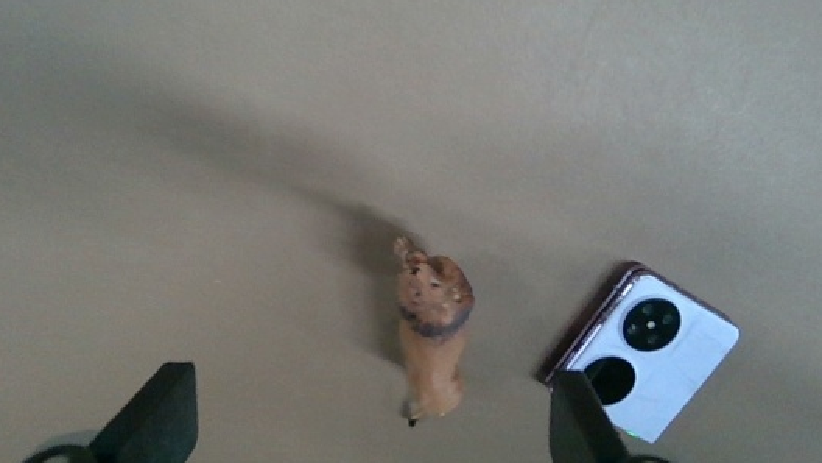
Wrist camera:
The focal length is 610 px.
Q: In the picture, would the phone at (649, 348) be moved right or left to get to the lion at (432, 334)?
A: Left
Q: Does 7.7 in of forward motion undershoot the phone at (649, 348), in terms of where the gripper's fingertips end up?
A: No
